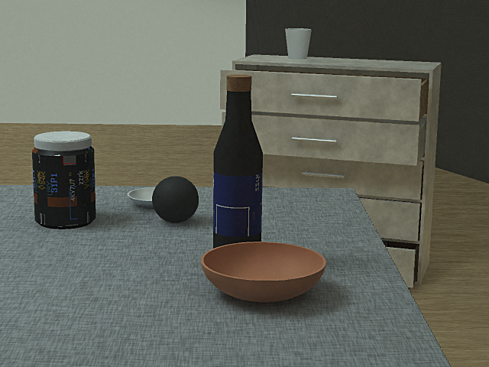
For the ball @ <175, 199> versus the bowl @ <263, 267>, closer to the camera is the bowl.
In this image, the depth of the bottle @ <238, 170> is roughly 1.091 m.
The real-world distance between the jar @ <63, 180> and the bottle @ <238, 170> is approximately 0.289 m.
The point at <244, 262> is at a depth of 1.085 m.
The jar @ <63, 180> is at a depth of 1.254 m.
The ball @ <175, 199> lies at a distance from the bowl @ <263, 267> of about 0.239 m.
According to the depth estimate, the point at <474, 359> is 2.355 m from the camera.
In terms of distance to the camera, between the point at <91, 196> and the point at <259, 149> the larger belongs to the point at <91, 196>.
